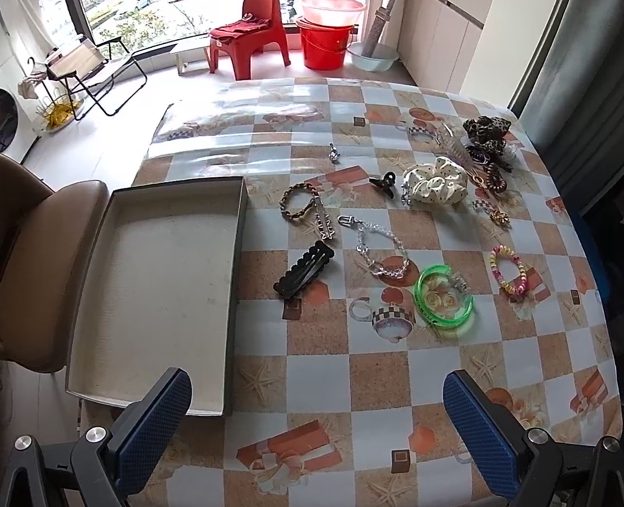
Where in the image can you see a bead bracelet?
[510, 270]

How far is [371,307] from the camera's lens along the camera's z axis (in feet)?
1.09

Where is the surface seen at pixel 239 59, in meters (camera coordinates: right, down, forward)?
(-0.405, -1.100, 1.410)

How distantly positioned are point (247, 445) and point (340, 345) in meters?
0.15

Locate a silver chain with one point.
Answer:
(378,251)

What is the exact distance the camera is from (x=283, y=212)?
38.9 centimetres

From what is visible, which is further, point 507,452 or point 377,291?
point 377,291

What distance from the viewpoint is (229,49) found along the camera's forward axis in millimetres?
1369

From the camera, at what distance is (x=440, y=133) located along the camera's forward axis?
45.2 cm

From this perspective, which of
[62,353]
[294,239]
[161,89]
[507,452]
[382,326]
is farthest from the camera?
[161,89]

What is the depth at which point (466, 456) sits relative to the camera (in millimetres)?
241

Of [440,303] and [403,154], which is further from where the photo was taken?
[403,154]

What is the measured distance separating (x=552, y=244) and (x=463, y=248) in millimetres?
195

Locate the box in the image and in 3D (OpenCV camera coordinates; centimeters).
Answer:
(166,292), at (-17.6, 4.4, 33.3)

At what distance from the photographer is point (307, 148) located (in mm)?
458

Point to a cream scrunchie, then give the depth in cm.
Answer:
(435, 185), 38.3 cm

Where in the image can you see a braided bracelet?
(295, 200)

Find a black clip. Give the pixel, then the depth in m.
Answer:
[304, 270], 0.348 m

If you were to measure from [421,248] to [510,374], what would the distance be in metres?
0.20

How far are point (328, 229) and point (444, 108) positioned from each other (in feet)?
1.33

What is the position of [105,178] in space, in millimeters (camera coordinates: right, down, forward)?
(-1020, -400, 1216)

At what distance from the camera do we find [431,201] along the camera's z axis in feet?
1.30

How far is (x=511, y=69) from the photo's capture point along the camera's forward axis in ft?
1.77
